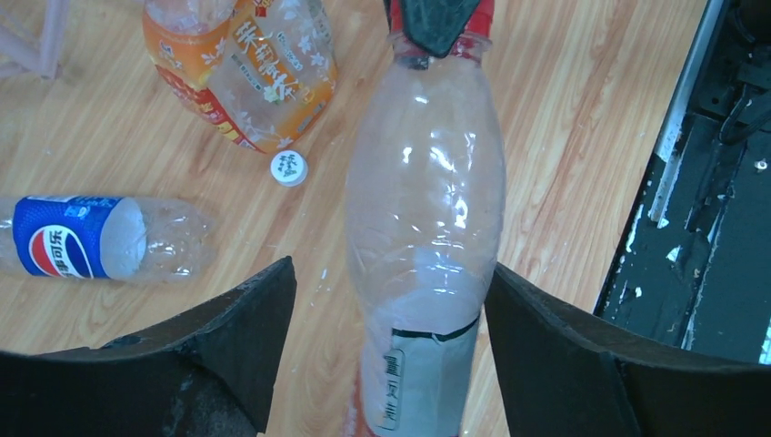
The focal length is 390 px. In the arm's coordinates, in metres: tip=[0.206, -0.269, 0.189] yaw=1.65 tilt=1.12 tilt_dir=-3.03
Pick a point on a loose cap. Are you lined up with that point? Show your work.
Loose cap: pixel (290, 167)
Where the gripper would land, going straight down: (388, 268)
Error right in the image ≈ -0.098 m
Error up in the image ≈ 0.105 m
Image right, in the arm's axes = (cos(yaw), sin(yaw)) = (cos(1.65), sin(1.65)) = (-0.079, 0.997)
Image up, in the arm's axes = (-sin(yaw), cos(yaw)) = (-0.997, -0.079)
Move = error right × image right + error up × image up = -0.098 × (-0.079, 0.997) + 0.105 × (-0.997, -0.079) = (-0.097, -0.106) m
Goal = tip + move = (0.206, -0.269) + (-0.097, -0.106) = (0.109, -0.375) m
Length of the move = √((-0.097)² + (-0.106)²) = 0.144 m
Lined up (within 0.02 m)? 0.144 ≥ 0.02, so no
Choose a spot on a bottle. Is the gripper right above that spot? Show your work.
Bottle: pixel (425, 182)
Where the gripper would land, going straight down: (388, 268)
Error right in the image ≈ 0.014 m
Error up in the image ≈ 0.019 m
Image right, in the arm's axes = (cos(yaw), sin(yaw)) = (cos(1.65), sin(1.65)) = (-0.079, 0.997)
Image up, in the arm's axes = (-sin(yaw), cos(yaw)) = (-0.997, -0.079)
Move = error right × image right + error up × image up = 0.014 × (-0.079, 0.997) + 0.019 × (-0.997, -0.079) = (-0.020, 0.012) m
Goal = tip + move = (0.206, -0.269) + (-0.020, 0.012) = (0.186, -0.257) m
Length of the move = √((-0.020)² + 0.012²) = 0.023 m
Lined up (within 0.02 m)? 0.023 ≥ 0.02, so no
